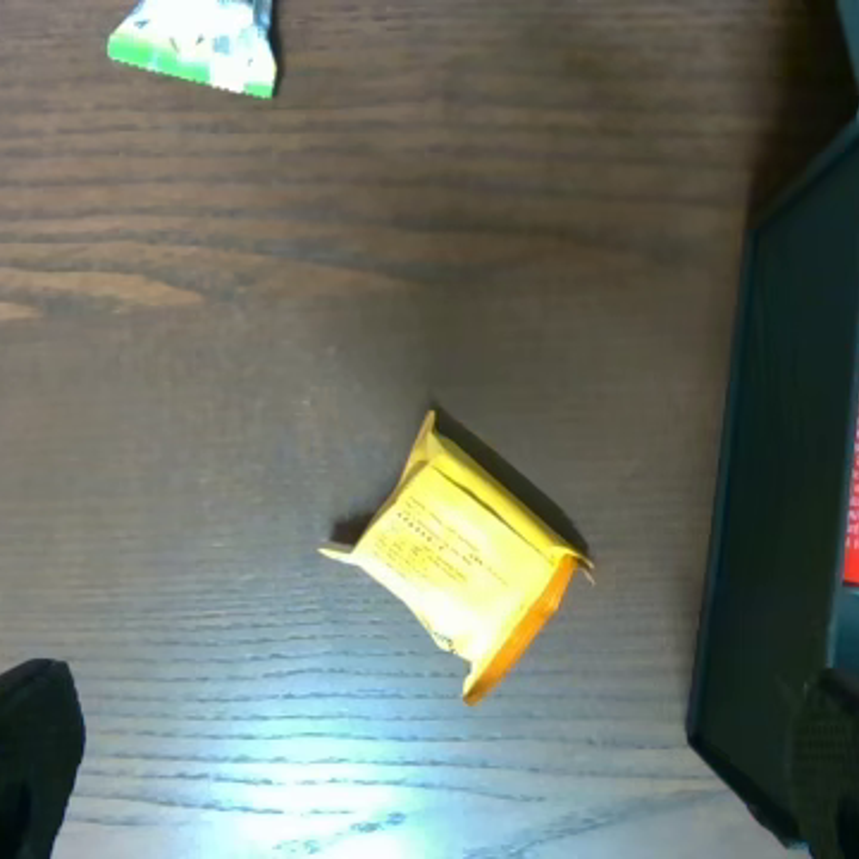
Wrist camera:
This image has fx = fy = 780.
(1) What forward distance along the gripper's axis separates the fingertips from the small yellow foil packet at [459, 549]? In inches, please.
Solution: approx. 5.1 inches
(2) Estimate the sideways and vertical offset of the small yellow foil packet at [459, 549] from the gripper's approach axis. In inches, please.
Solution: right 0.4 inches / down 2.7 inches
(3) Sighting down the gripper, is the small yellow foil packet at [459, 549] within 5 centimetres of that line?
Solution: no
